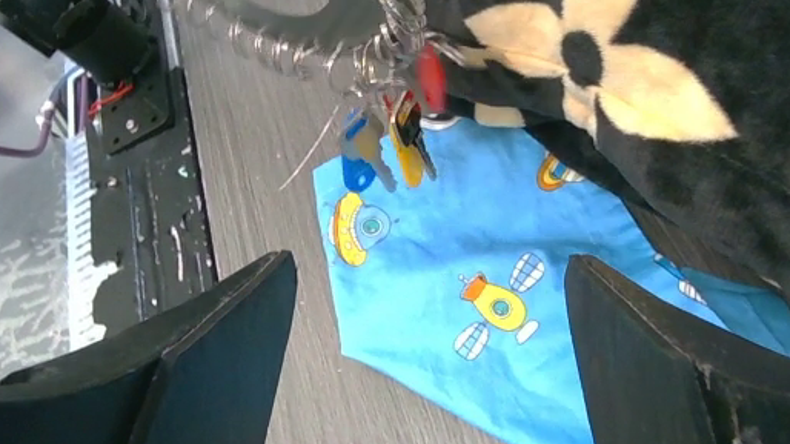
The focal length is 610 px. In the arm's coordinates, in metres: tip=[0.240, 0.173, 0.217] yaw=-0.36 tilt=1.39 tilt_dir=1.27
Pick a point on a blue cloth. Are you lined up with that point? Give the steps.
Blue cloth: at (448, 268)
Going straight down, the gripper lands at: (543, 403)
Gap right in the picture ≈ -0.048 m
Gap up in the picture ≈ 0.079 m
Picture right, in the arm's axes = (cos(yaw), sin(yaw)) = (cos(-0.36), sin(-0.36)) = (0.936, -0.352)
Picture up, in the arm's axes = (-sin(yaw), cos(yaw)) = (0.352, 0.936)
Move = gap right × picture right + gap up × picture up = -0.048 × (0.936, -0.352) + 0.079 × (0.352, 0.936) = (-0.017, 0.091) m
Target = tip + move = (0.240, 0.173) + (-0.017, 0.091) = (0.223, 0.264) m
Distance to move = √((-0.017)² + 0.091²) = 0.093 m
Lined up (within 0.02 m)? 0.093 ≥ 0.02, so no
